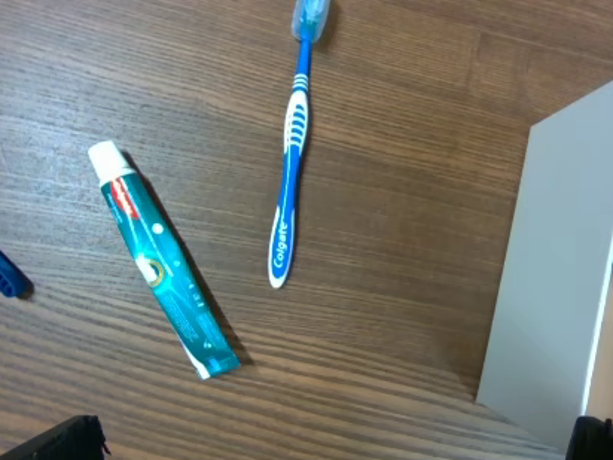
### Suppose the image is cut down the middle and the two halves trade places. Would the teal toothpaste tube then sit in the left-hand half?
No

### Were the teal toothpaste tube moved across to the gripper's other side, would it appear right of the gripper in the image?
Yes

